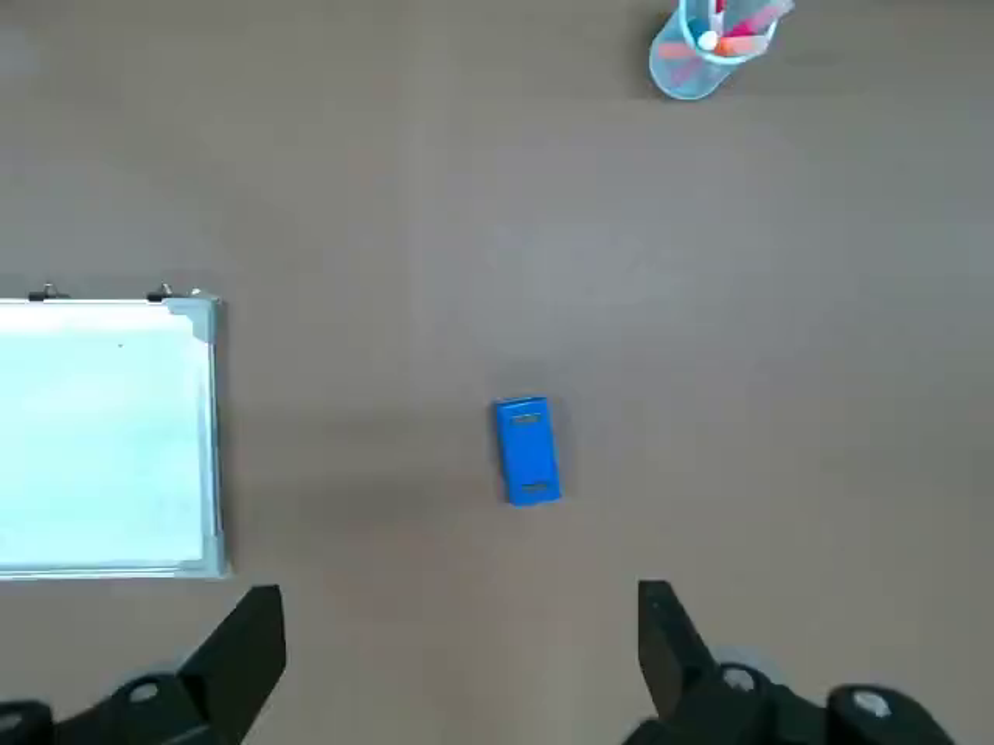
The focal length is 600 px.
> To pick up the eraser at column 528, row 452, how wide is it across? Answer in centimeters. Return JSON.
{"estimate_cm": 5.8}
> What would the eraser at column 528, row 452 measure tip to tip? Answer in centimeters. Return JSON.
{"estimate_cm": 11.3}
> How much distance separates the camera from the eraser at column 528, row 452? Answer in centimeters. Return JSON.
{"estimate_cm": 61.9}
